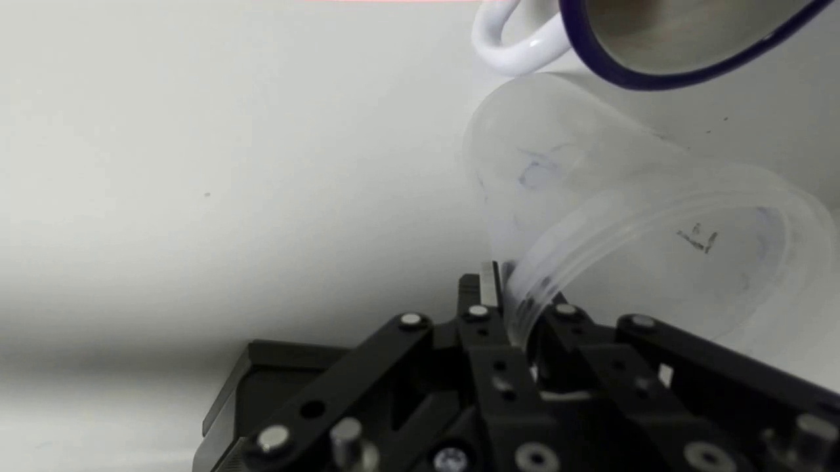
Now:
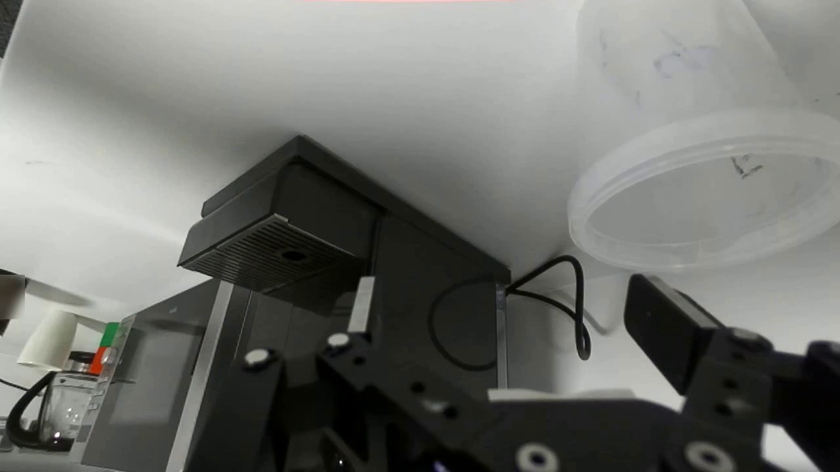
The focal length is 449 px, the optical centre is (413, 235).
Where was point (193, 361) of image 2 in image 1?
out of view
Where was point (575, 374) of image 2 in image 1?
hidden
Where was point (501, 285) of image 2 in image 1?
hidden
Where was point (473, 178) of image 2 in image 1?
[434, 311]
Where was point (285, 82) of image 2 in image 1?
[214, 309]
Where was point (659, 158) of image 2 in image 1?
moved
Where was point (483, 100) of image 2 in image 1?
[398, 253]
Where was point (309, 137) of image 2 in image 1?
[263, 340]
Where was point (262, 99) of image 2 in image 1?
[203, 328]
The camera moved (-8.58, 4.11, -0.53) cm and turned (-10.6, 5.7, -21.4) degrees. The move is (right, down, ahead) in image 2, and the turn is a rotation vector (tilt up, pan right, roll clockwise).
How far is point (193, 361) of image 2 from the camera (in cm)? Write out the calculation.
Match in image 1: out of view, so can't triangulate
Estimated depth ≈ 54.6 cm
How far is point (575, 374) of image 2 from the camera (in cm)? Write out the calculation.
Match in image 1: hidden, so can't triangulate
Estimated depth ≈ 54.1 cm
